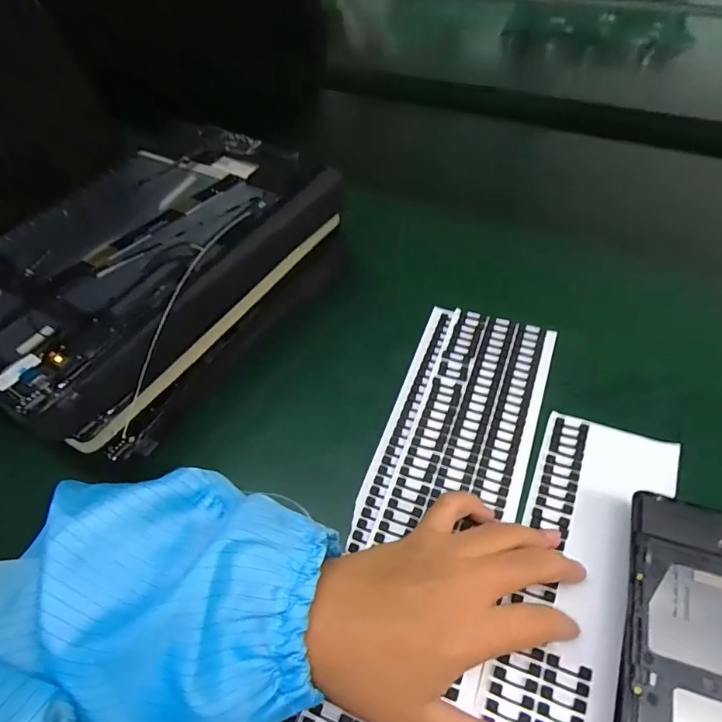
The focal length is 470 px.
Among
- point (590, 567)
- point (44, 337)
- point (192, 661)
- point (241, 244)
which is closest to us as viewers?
point (192, 661)

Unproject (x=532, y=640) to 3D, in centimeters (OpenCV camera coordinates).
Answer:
(7.3, 12.0, 18.8)

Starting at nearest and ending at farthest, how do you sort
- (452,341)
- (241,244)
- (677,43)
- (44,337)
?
(44,337), (241,244), (452,341), (677,43)

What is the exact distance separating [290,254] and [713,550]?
0.292 metres

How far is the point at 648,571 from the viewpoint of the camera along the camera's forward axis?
0.667 feet

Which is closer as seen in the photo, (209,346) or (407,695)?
(407,695)

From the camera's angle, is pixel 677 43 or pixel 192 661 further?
pixel 677 43

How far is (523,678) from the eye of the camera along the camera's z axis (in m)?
0.201

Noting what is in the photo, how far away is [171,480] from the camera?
21.4cm

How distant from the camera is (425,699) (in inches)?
6.80

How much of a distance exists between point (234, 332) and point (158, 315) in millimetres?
69

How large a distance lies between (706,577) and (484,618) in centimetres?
10.7

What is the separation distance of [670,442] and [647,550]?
0.083 m

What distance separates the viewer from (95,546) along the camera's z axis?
19.1cm

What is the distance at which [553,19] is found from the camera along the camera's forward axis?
0.796 metres

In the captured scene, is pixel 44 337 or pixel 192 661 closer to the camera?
pixel 192 661

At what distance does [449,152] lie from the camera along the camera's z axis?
41.4cm

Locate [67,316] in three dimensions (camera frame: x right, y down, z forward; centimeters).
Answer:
(-16.1, -2.3, 26.3)

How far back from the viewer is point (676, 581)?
0.200m

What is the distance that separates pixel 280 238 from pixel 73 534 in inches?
8.01

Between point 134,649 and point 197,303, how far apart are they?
177 millimetres

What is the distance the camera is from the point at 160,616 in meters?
0.171

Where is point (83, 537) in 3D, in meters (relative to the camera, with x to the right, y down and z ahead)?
(-0.117, 0.075, 0.192)
